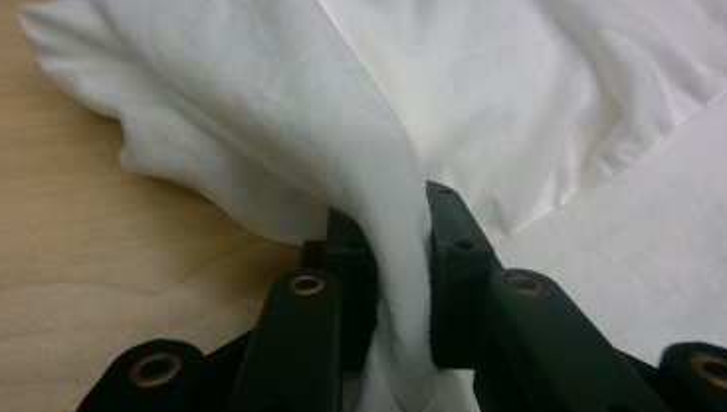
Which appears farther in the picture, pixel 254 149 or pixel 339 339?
pixel 254 149

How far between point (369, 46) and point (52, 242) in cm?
12.0

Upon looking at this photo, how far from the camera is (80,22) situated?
0.097m

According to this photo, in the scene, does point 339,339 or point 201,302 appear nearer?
point 339,339

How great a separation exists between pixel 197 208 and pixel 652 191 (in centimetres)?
16.1

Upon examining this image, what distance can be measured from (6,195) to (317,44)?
0.110 m

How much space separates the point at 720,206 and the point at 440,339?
0.146 metres

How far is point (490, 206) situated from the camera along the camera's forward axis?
13.5 cm

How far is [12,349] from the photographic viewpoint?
105mm

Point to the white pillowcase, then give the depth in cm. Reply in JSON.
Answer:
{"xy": [565, 94], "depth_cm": 17.1}

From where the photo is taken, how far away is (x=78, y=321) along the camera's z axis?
111 millimetres

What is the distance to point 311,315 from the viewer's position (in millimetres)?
64

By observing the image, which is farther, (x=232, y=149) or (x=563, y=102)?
(x=563, y=102)

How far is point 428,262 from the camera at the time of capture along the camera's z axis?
0.272ft

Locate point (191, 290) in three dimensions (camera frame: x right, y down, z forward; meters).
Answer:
(-0.049, 0.024, 0.122)

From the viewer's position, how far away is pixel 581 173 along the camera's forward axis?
6.13 inches

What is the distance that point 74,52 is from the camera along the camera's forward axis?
0.334 ft

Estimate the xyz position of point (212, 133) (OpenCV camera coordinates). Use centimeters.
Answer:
(-3.4, -1.6, 9.5)
